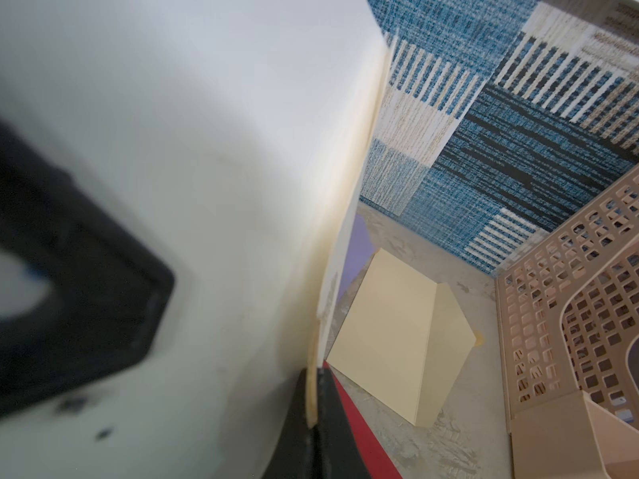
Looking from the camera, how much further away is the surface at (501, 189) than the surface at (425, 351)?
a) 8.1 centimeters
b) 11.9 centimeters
b)
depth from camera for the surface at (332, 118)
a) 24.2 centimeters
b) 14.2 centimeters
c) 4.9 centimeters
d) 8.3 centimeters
d)
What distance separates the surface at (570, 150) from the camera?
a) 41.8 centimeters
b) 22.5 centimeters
a)
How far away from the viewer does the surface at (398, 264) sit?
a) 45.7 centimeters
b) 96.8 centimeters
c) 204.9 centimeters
a)
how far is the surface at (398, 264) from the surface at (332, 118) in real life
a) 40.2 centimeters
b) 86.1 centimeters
a)
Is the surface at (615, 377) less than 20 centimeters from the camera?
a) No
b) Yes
a)
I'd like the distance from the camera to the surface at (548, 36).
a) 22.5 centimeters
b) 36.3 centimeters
b)
